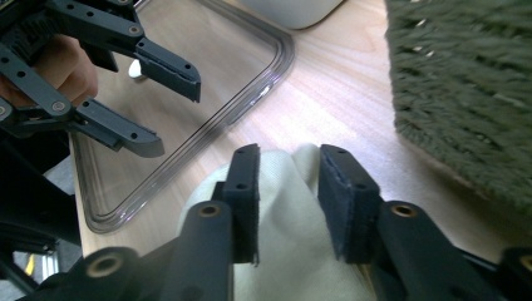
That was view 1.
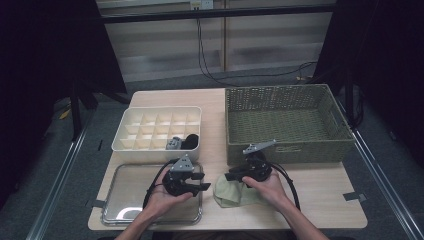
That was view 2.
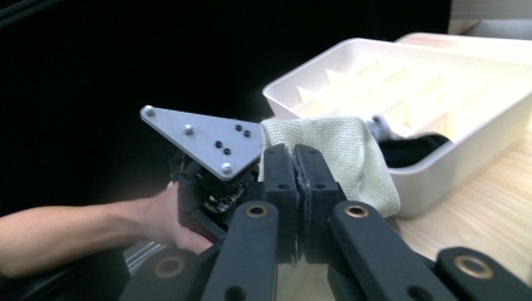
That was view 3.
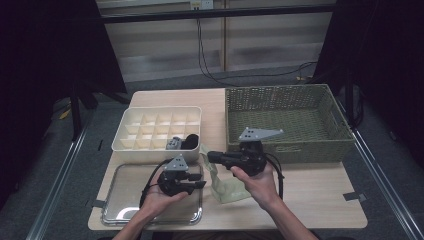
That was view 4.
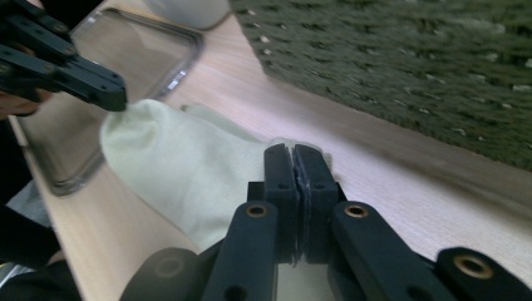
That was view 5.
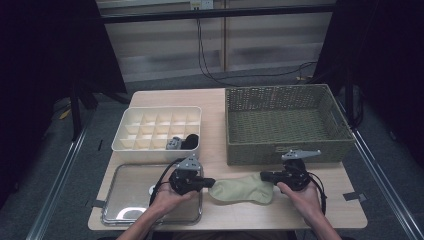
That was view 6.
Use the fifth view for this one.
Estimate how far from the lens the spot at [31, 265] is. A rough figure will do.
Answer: 0.44 m
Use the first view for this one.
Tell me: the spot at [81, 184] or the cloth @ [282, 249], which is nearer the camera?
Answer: the cloth @ [282, 249]
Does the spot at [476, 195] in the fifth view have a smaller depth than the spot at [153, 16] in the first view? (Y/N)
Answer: Y
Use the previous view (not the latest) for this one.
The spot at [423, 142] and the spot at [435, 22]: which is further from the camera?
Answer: the spot at [423, 142]
